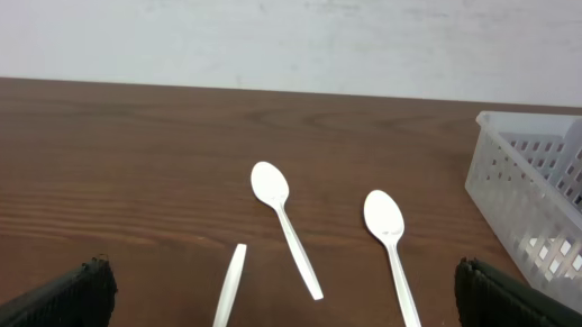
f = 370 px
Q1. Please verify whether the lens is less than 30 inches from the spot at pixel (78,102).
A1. Yes

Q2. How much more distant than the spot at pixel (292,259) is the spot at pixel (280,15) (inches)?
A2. Depth difference is 8.5 inches.

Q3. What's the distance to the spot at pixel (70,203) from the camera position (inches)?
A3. I'd estimate 14.0 inches.

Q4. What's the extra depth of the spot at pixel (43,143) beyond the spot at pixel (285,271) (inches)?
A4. Close to 5.1 inches.

